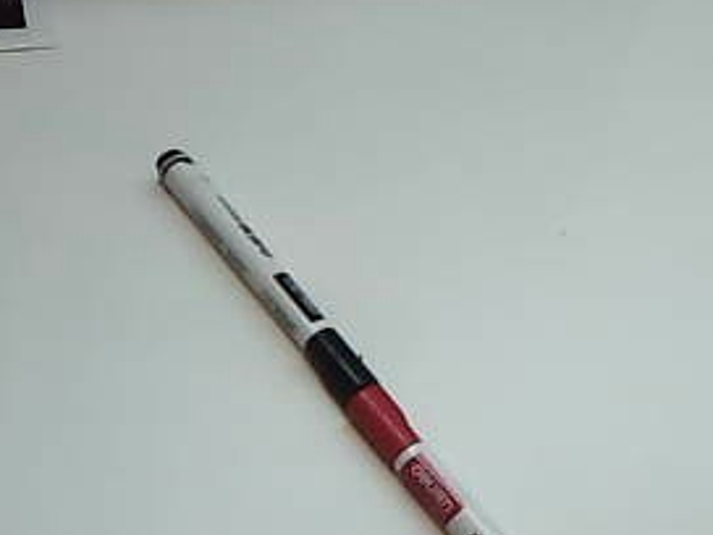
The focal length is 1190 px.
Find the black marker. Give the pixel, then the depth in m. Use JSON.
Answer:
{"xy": [252, 258], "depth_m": 0.501}

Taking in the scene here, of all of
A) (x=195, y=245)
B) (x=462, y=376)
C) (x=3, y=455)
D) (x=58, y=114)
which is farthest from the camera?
(x=58, y=114)

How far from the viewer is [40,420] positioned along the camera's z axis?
460 millimetres

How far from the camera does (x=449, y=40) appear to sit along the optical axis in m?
0.616

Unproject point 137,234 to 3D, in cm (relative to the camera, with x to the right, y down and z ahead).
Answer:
(-9.1, -1.3, 52.1)

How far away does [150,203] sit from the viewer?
532 mm

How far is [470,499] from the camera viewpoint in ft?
1.428

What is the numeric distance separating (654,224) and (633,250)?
0.070 ft

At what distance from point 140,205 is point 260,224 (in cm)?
5.1

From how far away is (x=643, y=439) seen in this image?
472 millimetres

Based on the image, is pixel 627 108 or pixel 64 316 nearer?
pixel 64 316

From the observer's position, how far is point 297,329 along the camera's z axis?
48.4 cm

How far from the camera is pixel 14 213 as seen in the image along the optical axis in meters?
0.523

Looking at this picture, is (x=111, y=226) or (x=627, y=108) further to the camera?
(x=627, y=108)

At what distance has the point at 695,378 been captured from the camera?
493mm

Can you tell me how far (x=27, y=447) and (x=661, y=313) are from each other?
266 mm

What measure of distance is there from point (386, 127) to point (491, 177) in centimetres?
5.6

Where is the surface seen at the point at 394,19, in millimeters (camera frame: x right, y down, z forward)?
(20, -126, 622)
